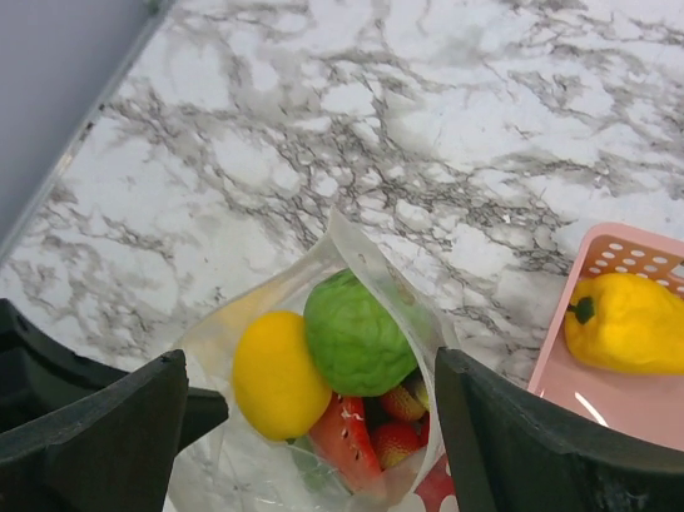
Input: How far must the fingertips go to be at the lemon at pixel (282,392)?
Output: about 5.8 inches
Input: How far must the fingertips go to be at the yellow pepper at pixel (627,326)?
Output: about 10.9 inches
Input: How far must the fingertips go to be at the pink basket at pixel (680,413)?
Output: about 14.2 inches
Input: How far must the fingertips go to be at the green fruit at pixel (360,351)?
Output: about 4.4 inches
